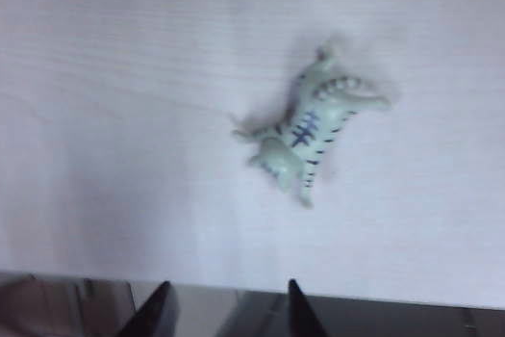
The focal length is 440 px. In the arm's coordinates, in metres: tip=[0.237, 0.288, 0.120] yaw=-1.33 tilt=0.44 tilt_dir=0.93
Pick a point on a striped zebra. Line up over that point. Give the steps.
Striped zebra: pixel (307, 132)
Going straight down, the gripper lands at: (316, 166)
Gap right in the image ≈ -0.002 m
Gap up in the image ≈ 0.017 m
Image right, in the arm's axes = (cos(yaw), sin(yaw)) = (cos(-1.33), sin(-1.33)) = (0.238, -0.971)
Image up, in the arm's axes = (-sin(yaw), cos(yaw)) = (0.971, 0.238)
Move = gap right * image right + gap up * image up = -0.002 * (0.238, -0.971) + 0.017 * (0.971, 0.238) = (0.016, 0.006) m
Target = tip + move = (0.237, 0.288) + (0.016, 0.006) = (0.253, 0.294) m
Distance to move = sqrt(0.016^2 + 0.006^2) = 0.017 m
Lined up before the move (within 0.02 m)? 0.017 < 0.02, so yes
